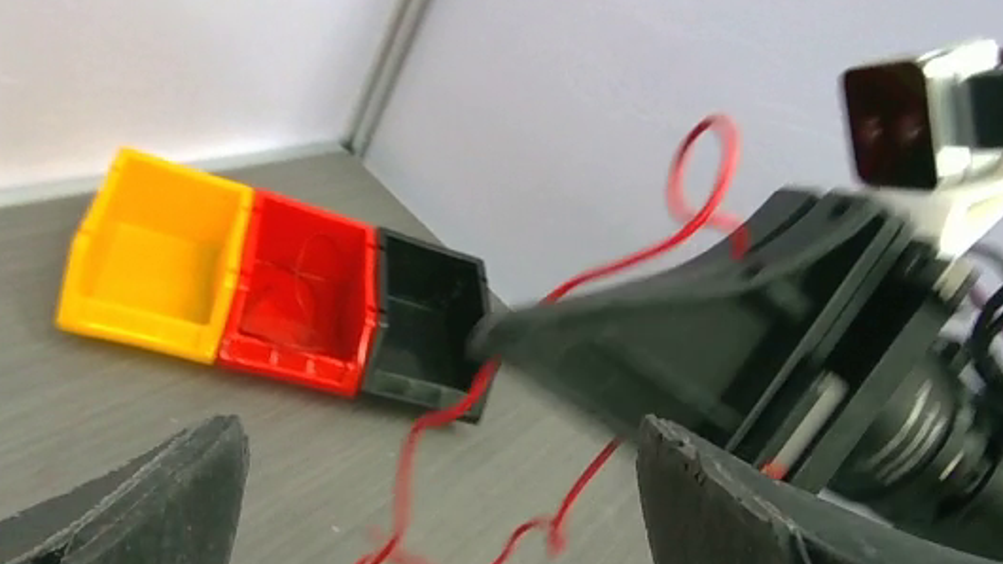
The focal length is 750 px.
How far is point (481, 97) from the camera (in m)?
0.885
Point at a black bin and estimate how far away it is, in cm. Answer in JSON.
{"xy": [432, 286], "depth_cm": 80.0}
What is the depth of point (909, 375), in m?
0.221
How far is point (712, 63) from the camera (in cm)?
71.2
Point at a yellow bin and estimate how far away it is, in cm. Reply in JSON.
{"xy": [156, 256], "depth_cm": 69.4}
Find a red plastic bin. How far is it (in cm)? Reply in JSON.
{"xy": [307, 309], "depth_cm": 73.7}
